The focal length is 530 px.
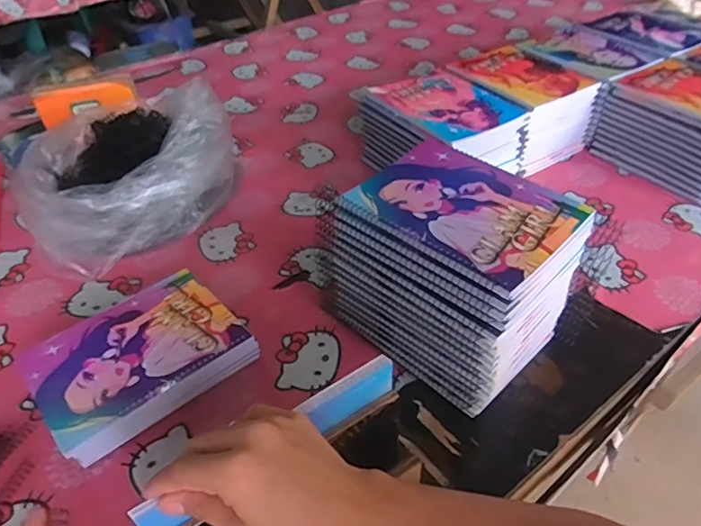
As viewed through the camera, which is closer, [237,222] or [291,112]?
[237,222]

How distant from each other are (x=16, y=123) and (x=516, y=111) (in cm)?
97.4

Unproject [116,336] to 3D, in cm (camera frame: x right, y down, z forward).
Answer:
(-24.9, 7.8, 56.7)

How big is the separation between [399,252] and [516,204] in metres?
0.123

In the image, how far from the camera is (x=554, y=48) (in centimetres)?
94.2

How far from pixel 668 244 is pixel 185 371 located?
638mm

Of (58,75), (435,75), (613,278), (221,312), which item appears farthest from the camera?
(58,75)

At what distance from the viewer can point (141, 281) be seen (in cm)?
70.9

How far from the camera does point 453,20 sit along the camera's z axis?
147.9 centimetres

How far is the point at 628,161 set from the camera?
2.812 feet

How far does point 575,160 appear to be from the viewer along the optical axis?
2.936 feet

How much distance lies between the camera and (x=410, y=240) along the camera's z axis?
47.0 centimetres

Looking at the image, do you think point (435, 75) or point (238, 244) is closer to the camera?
point (238, 244)

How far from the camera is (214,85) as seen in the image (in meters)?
1.204

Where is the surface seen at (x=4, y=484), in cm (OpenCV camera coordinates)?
(-32.6, 20.8, 50.3)

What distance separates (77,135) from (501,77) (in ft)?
2.188

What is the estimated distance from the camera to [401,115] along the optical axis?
0.779m

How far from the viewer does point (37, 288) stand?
706 millimetres

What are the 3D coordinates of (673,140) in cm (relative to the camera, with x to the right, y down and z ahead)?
(48.7, -18.5, 79.1)

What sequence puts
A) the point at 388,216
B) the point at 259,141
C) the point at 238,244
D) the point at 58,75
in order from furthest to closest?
the point at 58,75
the point at 259,141
the point at 238,244
the point at 388,216

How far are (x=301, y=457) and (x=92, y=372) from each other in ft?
1.032

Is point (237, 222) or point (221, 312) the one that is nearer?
point (221, 312)

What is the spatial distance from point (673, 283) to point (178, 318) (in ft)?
1.985
